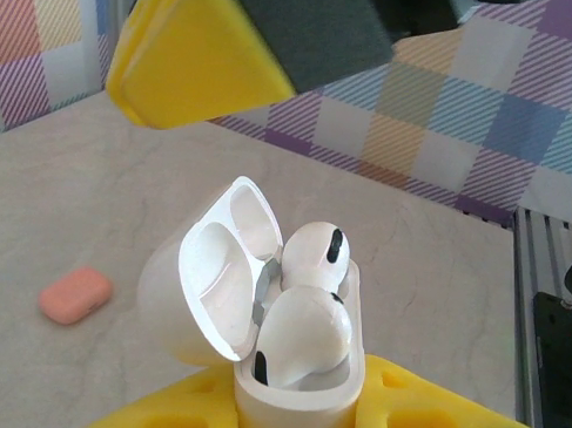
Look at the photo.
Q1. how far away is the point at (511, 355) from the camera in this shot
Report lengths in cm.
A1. 46.9 centimetres.

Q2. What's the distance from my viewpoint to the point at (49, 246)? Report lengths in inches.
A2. Roughly 19.0 inches from the viewpoint.

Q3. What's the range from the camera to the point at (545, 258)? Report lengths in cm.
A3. I'd say 62.0 centimetres.

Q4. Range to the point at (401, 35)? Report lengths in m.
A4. The depth is 0.130 metres.

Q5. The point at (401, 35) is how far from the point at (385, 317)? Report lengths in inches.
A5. About 15.6 inches apart.

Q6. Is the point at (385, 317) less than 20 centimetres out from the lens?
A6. No.

